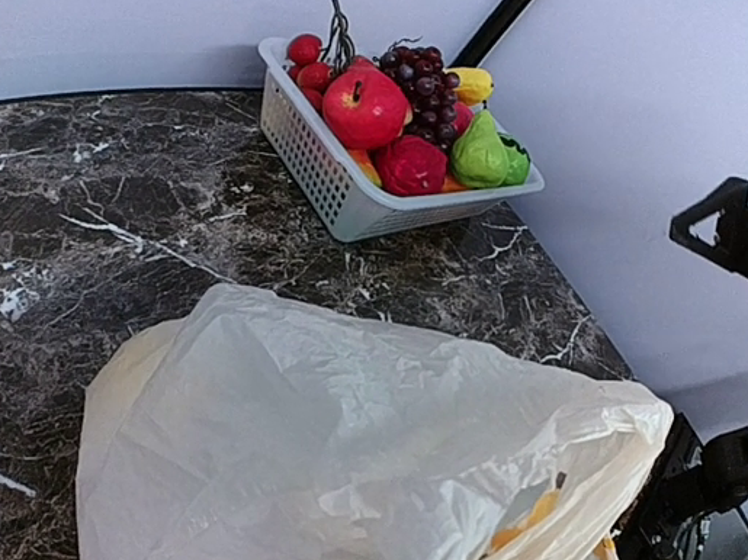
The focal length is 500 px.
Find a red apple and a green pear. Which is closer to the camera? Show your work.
Red apple: pixel (366, 108), depth ≈ 40.4 cm
Green pear: pixel (480, 153), depth ≈ 50.9 cm
Compare the depths: 40.4 < 50.9
Answer: red apple
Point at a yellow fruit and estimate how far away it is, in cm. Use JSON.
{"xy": [475, 83], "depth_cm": 62.4}
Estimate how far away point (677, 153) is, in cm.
65.9
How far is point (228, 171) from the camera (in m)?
0.48
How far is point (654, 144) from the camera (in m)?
0.68
